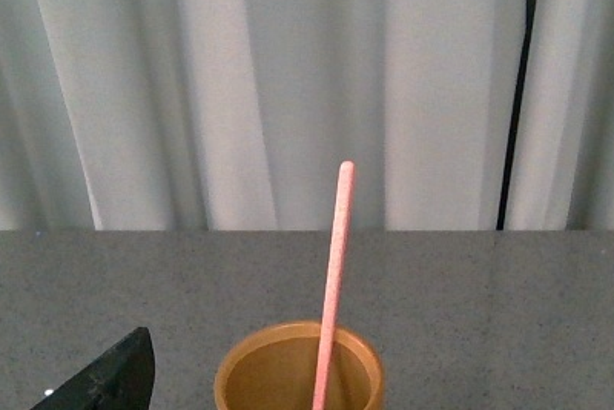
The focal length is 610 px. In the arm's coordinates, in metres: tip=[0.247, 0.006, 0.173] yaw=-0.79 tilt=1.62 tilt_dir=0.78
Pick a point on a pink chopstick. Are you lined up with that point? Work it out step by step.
Pink chopstick: at (347, 171)
Going straight down, the gripper lands: below the image
Gap right in the image ≈ -0.007 m
Gap up in the image ≈ 0.204 m
Image right, in the arm's axes = (cos(yaw), sin(yaw)) = (cos(-0.79), sin(-0.79)) = (0.704, -0.710)
Image up, in the arm's axes = (-sin(yaw), cos(yaw)) = (0.710, 0.704)
Move = gap right × image right + gap up × image up = -0.007 × (0.704, -0.710) + 0.204 × (0.710, 0.704) = (0.140, 0.149) m
New position = tip + move = (0.247, 0.006) + (0.140, 0.149) = (0.387, 0.155) m
Length of the move = √(0.140² + 0.149²) = 0.204 m
Lined up (within 0.02 m)? 0.204 ≥ 0.02, so no
